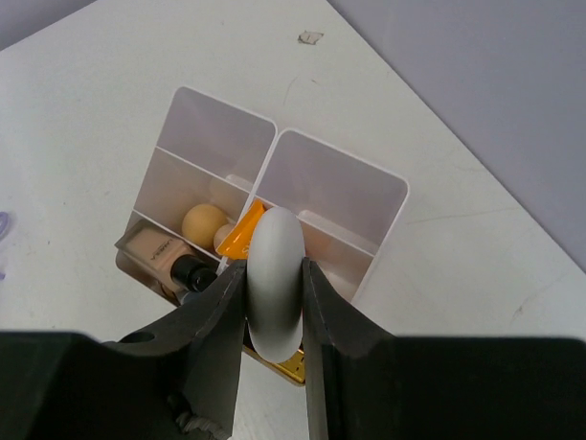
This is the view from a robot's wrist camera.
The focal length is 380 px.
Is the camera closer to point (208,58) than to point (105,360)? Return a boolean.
false
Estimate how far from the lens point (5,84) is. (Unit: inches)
around 20.3 inches
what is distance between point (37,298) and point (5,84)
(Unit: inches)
around 12.9 inches
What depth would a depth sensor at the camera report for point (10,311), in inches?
around 15.1 inches
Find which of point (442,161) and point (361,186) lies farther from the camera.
point (442,161)
